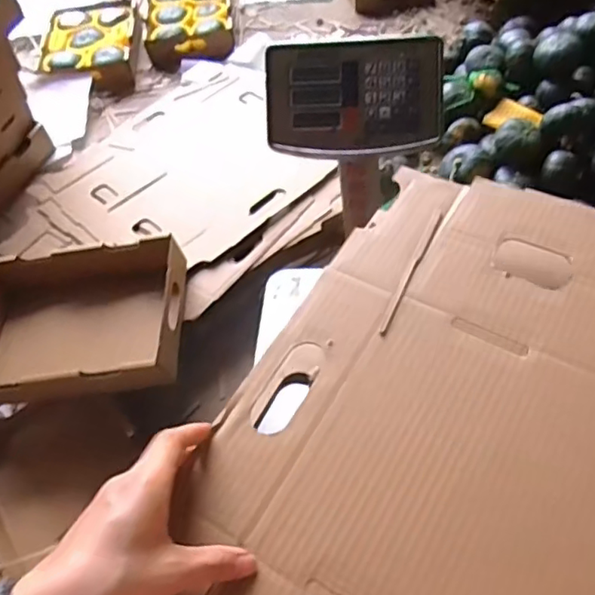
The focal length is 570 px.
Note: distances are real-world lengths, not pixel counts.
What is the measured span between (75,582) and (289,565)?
0.125 metres

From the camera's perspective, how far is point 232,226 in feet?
3.162

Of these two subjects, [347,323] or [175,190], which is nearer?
[347,323]

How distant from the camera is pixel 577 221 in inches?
17.55

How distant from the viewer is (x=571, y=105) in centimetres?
97.6

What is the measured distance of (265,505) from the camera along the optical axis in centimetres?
37.9

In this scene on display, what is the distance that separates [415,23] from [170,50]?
0.595m

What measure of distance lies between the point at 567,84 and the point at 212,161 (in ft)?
2.271

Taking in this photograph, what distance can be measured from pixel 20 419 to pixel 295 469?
68.0 cm

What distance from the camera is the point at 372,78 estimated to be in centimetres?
72.0

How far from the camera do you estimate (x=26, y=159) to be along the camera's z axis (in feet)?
4.013

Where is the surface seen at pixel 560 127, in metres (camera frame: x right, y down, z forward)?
(0.462, -0.298, 0.976)

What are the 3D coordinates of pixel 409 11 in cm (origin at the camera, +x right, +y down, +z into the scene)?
(28.2, -71.9, 142.7)

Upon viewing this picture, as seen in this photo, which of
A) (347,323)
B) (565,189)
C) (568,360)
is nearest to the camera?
(568,360)

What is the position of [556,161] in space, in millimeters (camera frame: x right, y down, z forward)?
(457, -241, 982)

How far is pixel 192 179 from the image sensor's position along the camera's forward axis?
1052mm

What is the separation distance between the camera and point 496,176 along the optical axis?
1.014 metres

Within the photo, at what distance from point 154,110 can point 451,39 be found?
69.6cm

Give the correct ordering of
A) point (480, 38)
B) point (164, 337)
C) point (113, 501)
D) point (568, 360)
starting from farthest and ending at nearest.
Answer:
point (480, 38)
point (164, 337)
point (568, 360)
point (113, 501)

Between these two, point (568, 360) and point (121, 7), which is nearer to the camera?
point (568, 360)

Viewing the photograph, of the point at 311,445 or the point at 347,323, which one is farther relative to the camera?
the point at 347,323

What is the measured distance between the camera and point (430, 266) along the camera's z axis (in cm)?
45.1

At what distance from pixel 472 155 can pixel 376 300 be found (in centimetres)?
67.5
